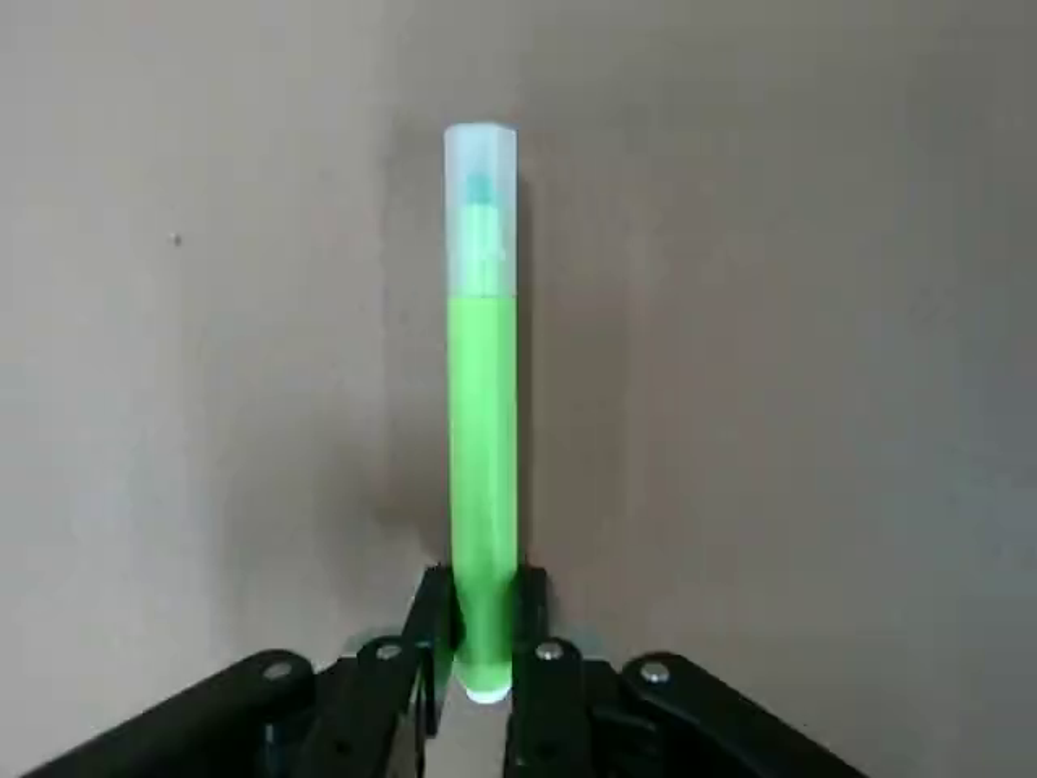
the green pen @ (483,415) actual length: 5 inches.
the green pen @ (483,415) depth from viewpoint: 5 inches.
